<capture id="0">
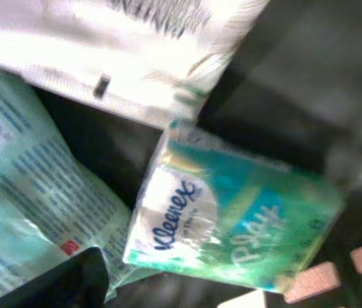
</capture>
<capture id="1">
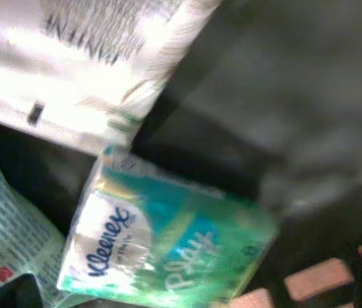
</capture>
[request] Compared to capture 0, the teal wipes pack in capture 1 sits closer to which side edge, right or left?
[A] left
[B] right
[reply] A
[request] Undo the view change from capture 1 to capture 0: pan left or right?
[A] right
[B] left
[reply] A
